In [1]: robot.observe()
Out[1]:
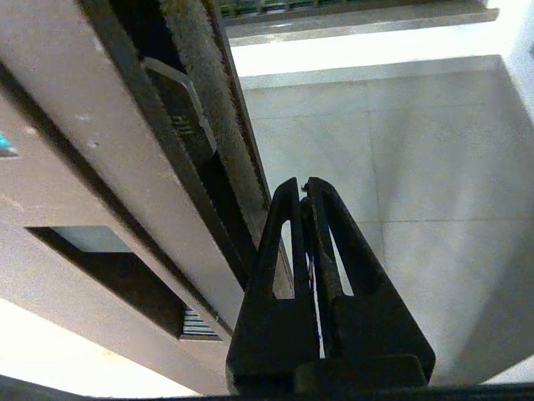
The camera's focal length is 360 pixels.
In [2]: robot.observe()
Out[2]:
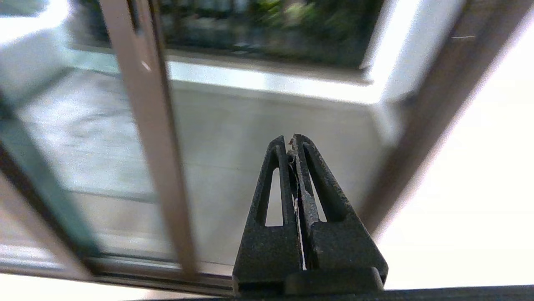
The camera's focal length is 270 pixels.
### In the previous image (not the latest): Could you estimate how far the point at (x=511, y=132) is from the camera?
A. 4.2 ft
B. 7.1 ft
A

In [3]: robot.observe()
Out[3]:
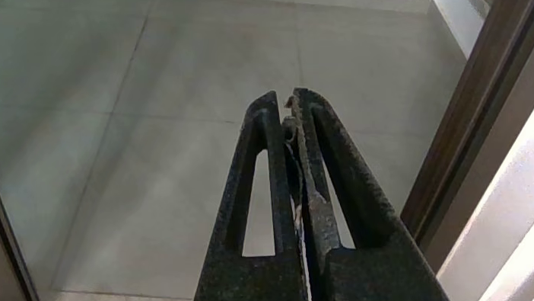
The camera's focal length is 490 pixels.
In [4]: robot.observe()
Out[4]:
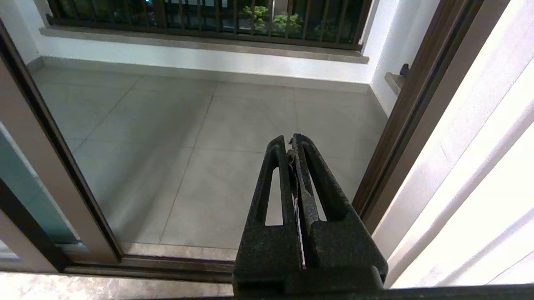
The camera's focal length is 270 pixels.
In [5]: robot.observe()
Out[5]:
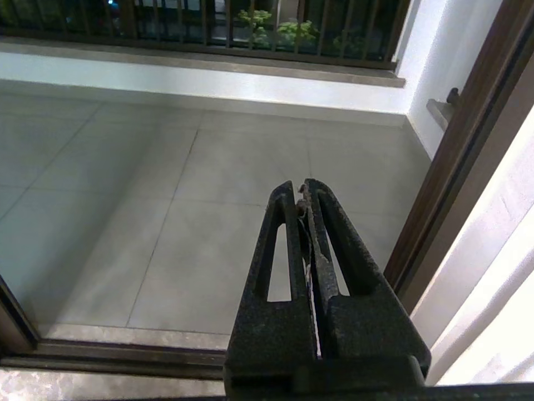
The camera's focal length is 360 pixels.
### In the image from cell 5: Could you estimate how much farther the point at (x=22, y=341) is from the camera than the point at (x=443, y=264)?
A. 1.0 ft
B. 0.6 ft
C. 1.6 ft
A

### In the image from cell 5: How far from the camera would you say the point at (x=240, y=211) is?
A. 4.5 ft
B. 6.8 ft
A

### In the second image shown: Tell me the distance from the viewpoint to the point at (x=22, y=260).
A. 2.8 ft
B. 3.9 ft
B

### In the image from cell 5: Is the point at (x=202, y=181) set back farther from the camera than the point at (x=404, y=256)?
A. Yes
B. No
A

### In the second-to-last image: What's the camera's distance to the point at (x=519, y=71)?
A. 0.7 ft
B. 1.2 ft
B

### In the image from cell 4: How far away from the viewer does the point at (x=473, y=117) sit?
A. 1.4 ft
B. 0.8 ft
A

